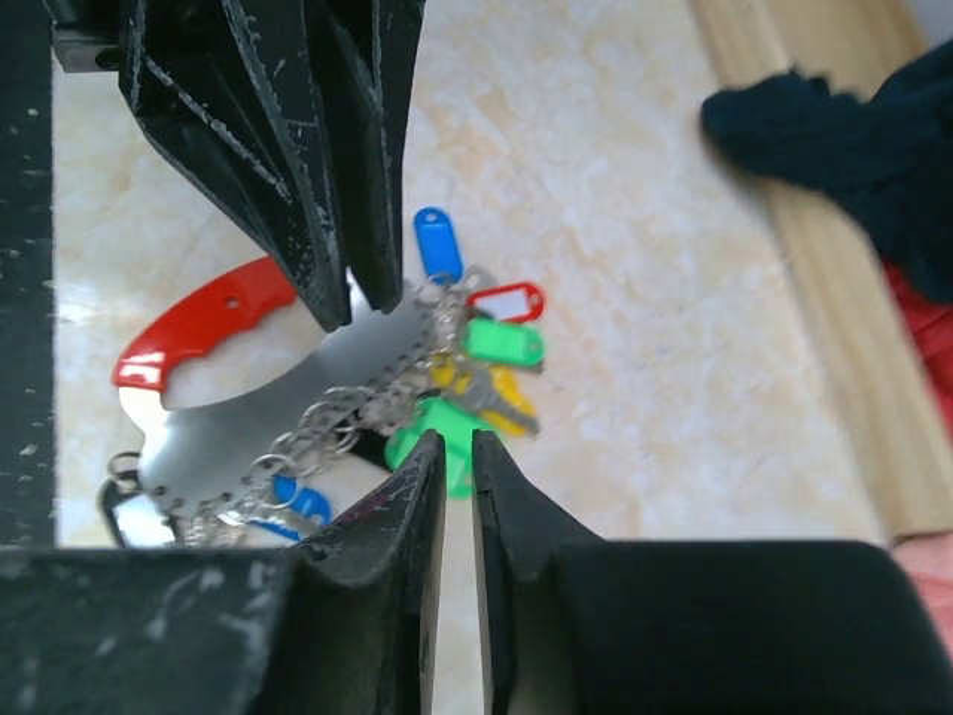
Input: What would the coordinates of the metal key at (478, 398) be in the camera's reference frame (x right, y down, z forward), in inches?
Output: (0.0, 0.7, 11.5)
